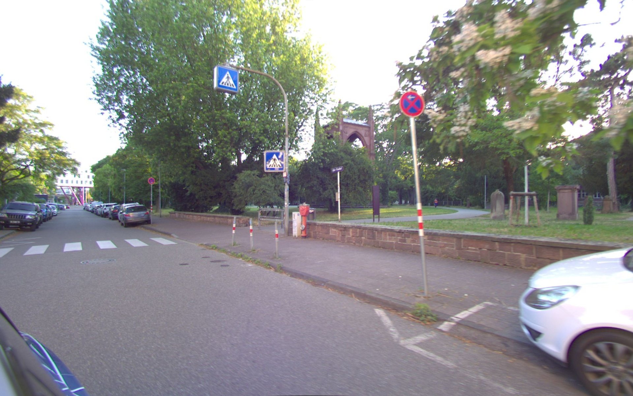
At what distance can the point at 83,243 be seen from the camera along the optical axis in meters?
13.1

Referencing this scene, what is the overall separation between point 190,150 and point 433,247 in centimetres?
2193

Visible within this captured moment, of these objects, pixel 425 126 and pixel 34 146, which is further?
pixel 34 146

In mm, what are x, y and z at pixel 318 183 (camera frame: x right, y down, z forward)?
(612, -1084, 26787)

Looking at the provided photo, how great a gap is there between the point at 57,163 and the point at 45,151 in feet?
6.82

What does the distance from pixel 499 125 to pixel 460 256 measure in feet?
23.0

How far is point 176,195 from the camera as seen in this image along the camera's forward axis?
33640mm

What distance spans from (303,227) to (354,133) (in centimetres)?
2662

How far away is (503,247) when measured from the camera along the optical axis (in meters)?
6.80

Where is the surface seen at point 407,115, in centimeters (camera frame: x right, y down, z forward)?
(170, -139, 583)

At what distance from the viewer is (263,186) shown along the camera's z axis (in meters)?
18.5

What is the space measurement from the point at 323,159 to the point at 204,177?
10367 mm

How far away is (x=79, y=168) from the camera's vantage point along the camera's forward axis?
38.2m

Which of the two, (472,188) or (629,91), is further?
(472,188)

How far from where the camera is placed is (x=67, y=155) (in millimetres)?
38435

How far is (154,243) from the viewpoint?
12946 mm

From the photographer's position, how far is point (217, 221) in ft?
65.9

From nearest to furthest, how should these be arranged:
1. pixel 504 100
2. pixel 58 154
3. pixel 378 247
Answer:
pixel 504 100 → pixel 378 247 → pixel 58 154

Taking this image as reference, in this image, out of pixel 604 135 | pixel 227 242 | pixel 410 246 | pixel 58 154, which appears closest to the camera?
pixel 604 135

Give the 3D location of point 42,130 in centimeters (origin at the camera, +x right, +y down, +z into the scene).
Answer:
(-3145, -753, 3837)

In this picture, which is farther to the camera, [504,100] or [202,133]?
[202,133]

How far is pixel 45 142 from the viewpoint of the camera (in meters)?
36.9

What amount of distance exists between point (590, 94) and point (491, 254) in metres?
3.33
